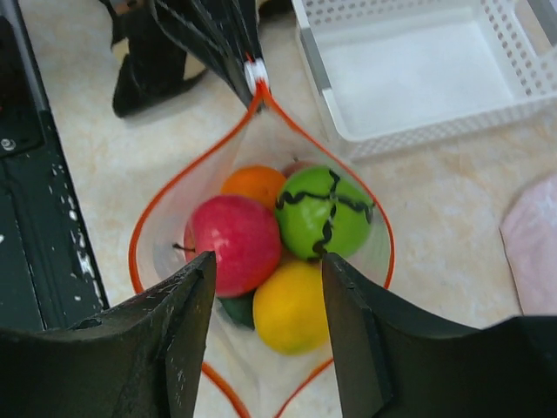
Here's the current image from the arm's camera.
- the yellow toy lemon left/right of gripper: right
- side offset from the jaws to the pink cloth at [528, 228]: right by 29.1 centimetres
